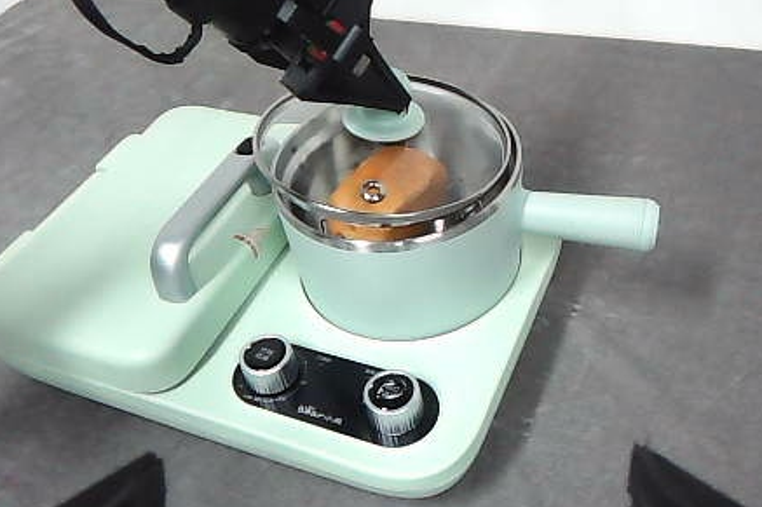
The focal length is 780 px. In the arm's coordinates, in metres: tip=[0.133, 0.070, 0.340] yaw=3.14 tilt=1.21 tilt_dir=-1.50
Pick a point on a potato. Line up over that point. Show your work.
Potato: pixel (393, 187)
Going straight down, the gripper lands: below the image
Offset right in the image ~ -0.033 m
Offset up in the image ~ 0.321 m
Image right, in the arm's axes = (cos(yaw), sin(yaw)) = (cos(3.14), sin(3.14)) = (-1.000, 0.002)
Image up, in the arm's axes = (-sin(yaw), cos(yaw)) = (-0.002, -1.000)
Move = offset right * image right + offset up * image up = -0.033 * (-1.000, 0.002) + 0.321 * (-0.002, -1.000) = (0.032, -0.321) m
Target = tip + move = (0.133, 0.070) + (0.032, -0.321) = (0.165, -0.251) m
Distance to move = sqrt(0.032**2 + (-0.321)**2) = 0.323 m
Lined up to begin with (within 0.02 m)? 0.323 >= 0.02, so no
